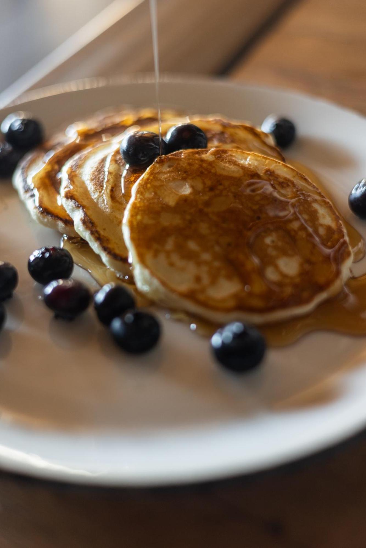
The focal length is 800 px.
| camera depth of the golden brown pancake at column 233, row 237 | 256 millimetres |
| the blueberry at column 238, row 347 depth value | 230 millimetres |
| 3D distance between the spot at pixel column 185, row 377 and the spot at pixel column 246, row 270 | 40 millimetres |
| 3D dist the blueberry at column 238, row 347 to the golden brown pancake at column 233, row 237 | 41 millimetres |
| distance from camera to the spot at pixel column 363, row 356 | 239 millimetres |
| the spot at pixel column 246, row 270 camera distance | 250 millimetres |
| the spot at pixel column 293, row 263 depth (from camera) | 254 millimetres |
